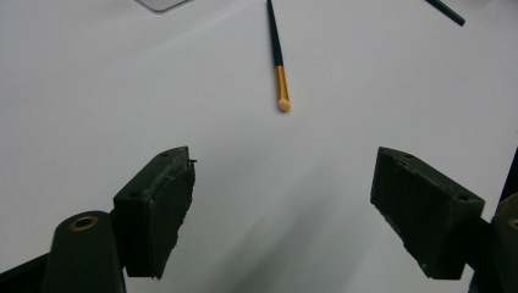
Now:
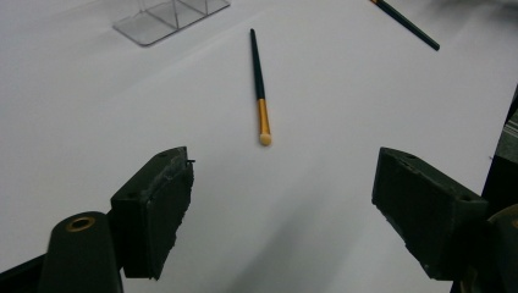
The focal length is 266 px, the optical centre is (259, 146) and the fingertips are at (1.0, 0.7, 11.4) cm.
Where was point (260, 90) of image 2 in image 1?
[278, 57]
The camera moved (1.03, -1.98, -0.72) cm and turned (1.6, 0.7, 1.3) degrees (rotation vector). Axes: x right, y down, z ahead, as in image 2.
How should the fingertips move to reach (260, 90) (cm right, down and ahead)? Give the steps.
Match in image 1: (278, 57)
Lens distortion: small
With the camera's turn undone = (278, 57) rotated by (-1.6, -0.7, -1.3) degrees = (273, 65)
Shift in y = 65 - 90 = -25 px
Pixels from centre = 65 - 146 = -81 px
Depth = (focal length · move down - pixels from centre · move ahead) / shift = (266 · (-1.98) - (-81) · (-0.72)) / (-25) = (-526.68 - 58.32) / (-25) = -585 / (-25) = 23.4 cm
Right of the camera = (x - centre x) · depth / focal length = (260 - 259) · 23.4 / 266 = 0.1 cm
Down from the camera = (y - centre y) · depth / focal length = (90 - 146) · 23.4 / 266 = -4.9 cm
Offset = (right, down, depth) - fingertips = (0.1, -4.9, 23.4) - (1.0, 0.7, 11.4) = (-0.9, -5.6, 12.0) cm
Between the fingers? no
